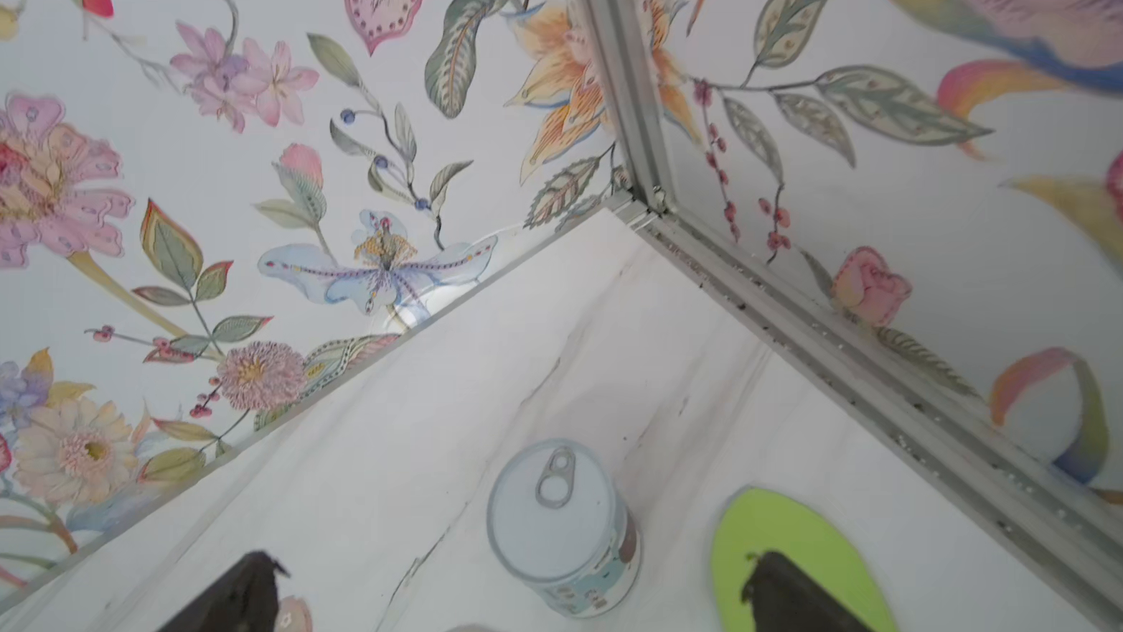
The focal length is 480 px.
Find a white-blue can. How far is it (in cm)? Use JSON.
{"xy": [560, 523], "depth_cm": 25.4}
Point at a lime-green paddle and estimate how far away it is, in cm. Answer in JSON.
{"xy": [766, 521], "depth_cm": 26.2}
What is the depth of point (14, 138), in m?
0.362
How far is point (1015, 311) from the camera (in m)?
0.243
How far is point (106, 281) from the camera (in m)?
0.435
